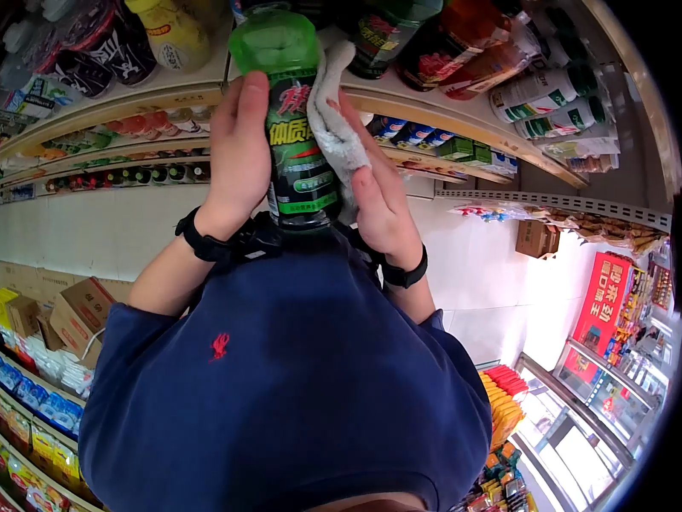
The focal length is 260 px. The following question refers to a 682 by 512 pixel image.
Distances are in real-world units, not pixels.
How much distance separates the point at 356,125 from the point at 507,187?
0.997m

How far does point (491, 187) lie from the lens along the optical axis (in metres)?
1.002

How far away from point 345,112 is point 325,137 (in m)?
0.065

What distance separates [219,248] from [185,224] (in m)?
0.042

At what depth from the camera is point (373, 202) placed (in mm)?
211

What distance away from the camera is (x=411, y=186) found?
1246mm

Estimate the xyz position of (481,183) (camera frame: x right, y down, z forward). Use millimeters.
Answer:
(678, -330, 1081)

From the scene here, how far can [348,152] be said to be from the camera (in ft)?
0.529

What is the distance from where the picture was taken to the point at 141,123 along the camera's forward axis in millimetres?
418

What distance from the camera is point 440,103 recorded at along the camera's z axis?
1.087 feet

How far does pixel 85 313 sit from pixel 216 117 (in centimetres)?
152.1

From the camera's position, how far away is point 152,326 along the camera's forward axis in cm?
22.6

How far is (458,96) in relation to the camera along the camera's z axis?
12.34 inches

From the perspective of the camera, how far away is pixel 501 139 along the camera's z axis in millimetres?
599

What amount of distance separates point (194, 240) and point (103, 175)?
44.55 inches

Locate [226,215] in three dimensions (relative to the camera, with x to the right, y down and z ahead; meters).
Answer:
(-0.099, -0.035, 0.211)

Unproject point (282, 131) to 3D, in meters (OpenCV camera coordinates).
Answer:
(-0.042, -0.095, 0.181)
